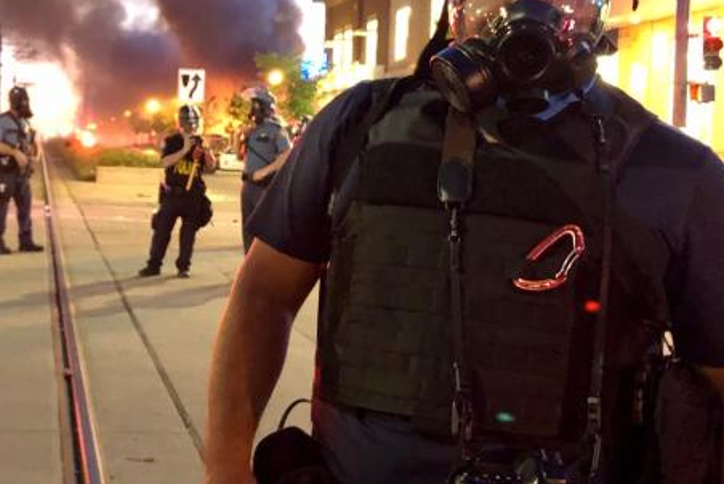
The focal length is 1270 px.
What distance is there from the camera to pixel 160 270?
12.9m

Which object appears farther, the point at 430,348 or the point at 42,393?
the point at 42,393

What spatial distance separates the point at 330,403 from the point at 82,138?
52.2 meters

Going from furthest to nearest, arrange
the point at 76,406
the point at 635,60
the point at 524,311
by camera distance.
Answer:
1. the point at 635,60
2. the point at 76,406
3. the point at 524,311

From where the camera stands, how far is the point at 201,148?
490 inches

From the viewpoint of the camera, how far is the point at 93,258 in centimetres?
1407

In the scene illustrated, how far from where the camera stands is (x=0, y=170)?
44.3 feet

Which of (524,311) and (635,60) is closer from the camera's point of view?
(524,311)

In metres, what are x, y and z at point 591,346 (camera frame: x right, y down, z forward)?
(0.29, 0.14, 1.68)

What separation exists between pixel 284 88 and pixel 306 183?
183 ft

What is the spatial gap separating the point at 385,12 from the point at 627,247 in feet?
176

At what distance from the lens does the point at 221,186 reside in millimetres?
33958

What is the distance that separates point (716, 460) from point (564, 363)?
0.27 m

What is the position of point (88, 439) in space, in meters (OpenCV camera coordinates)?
(-1.27, 0.92, 5.80)

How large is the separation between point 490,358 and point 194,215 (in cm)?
1096

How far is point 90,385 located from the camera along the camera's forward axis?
23.5 feet

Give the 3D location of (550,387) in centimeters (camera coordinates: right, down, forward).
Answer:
(24, 19, 166)

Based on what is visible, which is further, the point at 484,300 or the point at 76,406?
the point at 76,406

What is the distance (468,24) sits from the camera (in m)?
1.92

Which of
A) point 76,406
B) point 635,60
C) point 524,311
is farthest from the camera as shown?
point 635,60

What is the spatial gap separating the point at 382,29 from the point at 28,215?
41997 mm

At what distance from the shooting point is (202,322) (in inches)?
383

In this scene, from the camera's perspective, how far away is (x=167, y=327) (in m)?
9.38
